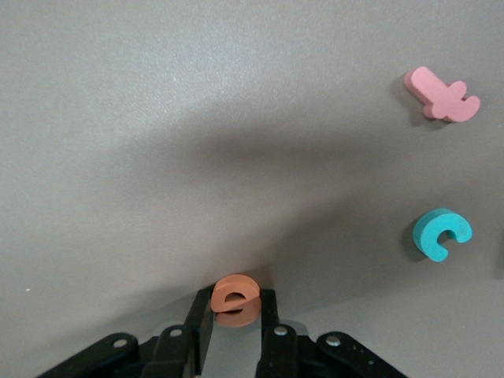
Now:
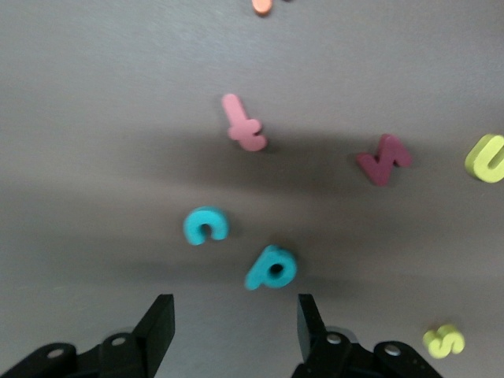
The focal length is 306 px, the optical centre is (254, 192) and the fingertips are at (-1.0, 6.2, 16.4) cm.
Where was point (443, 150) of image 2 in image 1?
out of view
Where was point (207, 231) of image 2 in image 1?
[448, 237]
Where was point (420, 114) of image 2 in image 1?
out of view
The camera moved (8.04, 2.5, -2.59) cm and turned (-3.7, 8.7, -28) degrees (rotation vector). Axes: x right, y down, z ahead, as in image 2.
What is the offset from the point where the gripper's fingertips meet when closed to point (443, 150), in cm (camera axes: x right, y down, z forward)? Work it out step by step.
Match in image 1: out of view, so can't triangulate
Estimated depth ≈ 17.9 cm
Right of the camera ≈ 11.2 cm
Down from the camera ≈ -2.5 cm
From the fingertips = (right, down, depth) - fingertips = (11.2, -2.5, 17.9) - (-1.0, 6.2, 16.4) = (12.2, -8.7, 1.5) cm
Is that point where the fingertips would close? no
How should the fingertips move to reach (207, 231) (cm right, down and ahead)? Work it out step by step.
Match in image 1: (448, 237)
Lens distortion: small
Corrected for the turn = (448, 237) rotated by (3.7, -8.7, 28) degrees = (353, 283)
Parallax in x = 353 - 207 = 146 px
Pixels from centre = 353 - 254 = 99 px
Depth = (focal length · move right - pixels from centre · move ahead) / parallax = (306 · 8.04 - 99 · (-2.59)) / 146 = (2460.24 - (-256.41)) / 146 = 2716.65 / 146 = 18.6 cm
Right of the camera = (x - centre x) · depth / focal length = (207 - 254) · 18.6 / 306 = -2.9 cm
Down from the camera = (y - centre y) · depth / focal length = (231 - 192) · 18.6 / 306 = 2.4 cm
From the fingertips = (right, down, depth) - fingertips = (-2.9, 2.4, 18.6) - (-1.0, 6.2, 16.4) = (-1.9, -3.8, 2.2) cm
Is that point where the fingertips would close? no
